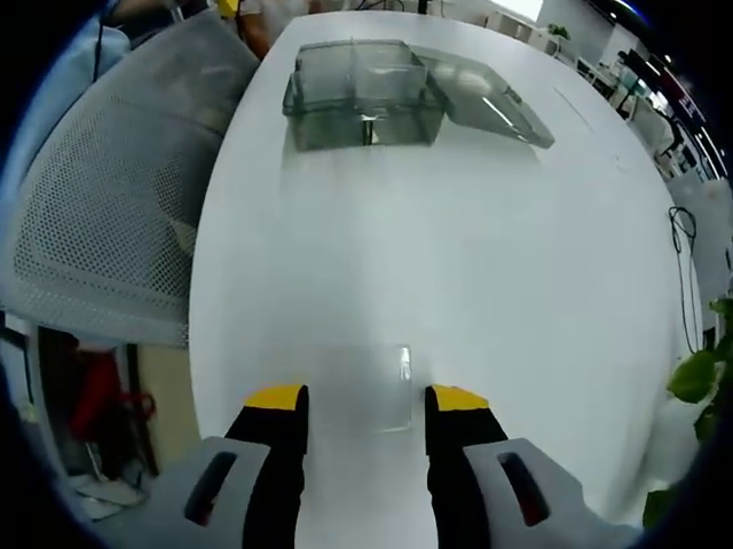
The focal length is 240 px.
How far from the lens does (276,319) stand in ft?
0.43

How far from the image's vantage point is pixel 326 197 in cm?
15.6

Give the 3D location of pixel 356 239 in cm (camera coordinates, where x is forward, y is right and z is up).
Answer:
(14.7, -0.6, 2.6)

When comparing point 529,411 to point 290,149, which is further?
point 290,149

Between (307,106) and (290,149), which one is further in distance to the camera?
(290,149)

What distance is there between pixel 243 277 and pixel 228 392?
73 millimetres

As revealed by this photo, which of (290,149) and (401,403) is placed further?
(290,149)

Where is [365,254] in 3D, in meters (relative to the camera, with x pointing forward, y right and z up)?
(0.145, -0.001, 0.016)

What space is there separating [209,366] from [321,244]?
107mm

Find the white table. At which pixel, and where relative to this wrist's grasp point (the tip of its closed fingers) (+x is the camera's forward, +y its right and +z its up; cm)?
(343, 229), offset (2.4, -1.9, 9.4)

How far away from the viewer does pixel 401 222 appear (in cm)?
15.1

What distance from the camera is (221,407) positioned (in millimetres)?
115

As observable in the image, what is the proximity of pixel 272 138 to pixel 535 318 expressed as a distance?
252 mm

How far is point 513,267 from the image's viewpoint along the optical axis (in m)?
0.14

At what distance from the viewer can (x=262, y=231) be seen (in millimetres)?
149

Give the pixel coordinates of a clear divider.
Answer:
(392, 388)

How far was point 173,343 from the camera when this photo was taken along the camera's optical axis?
0.12 m

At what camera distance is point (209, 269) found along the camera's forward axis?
0.461ft

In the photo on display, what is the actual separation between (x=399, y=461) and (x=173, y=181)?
0.28 meters
